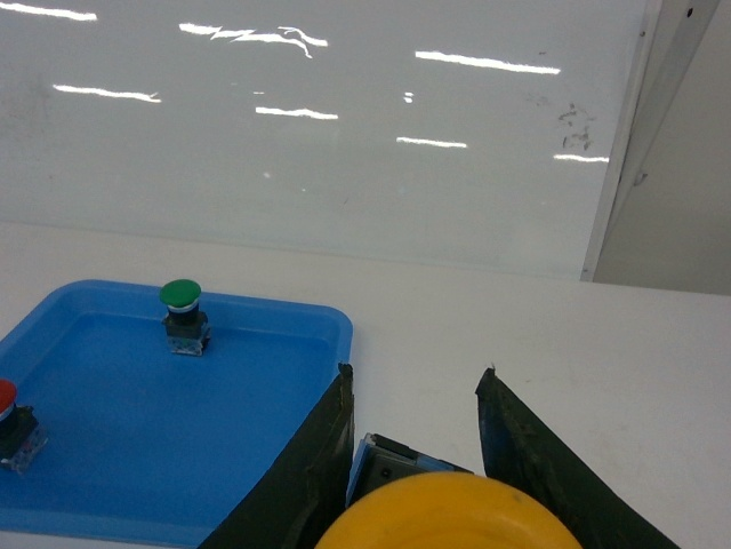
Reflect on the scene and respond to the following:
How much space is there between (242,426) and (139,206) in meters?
0.40

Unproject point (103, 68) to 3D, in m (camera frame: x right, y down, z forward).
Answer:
(-0.346, -0.283, 0.586)

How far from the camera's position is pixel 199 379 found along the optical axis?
451 mm

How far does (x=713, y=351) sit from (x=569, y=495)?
0.65 m

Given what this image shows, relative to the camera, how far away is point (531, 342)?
553mm

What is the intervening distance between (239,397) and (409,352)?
0.19 m

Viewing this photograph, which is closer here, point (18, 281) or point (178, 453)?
point (178, 453)

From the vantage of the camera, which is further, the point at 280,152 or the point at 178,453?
the point at 280,152

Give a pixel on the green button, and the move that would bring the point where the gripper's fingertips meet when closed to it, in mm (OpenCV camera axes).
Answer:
[181, 295], offset (-191, -16, 334)

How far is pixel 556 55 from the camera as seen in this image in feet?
1.92

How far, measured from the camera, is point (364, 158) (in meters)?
0.63

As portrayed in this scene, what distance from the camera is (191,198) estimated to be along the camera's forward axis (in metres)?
0.65

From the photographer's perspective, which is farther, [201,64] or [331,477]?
[201,64]

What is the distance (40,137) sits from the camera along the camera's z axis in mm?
621

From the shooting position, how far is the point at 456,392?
0.48m

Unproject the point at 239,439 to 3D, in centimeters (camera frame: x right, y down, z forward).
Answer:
(-11.8, 13.3, 40.5)

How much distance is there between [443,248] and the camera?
26.52 inches

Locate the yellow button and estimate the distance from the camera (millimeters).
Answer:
(447, 517), 62 millimeters

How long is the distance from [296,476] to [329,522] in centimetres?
1.2
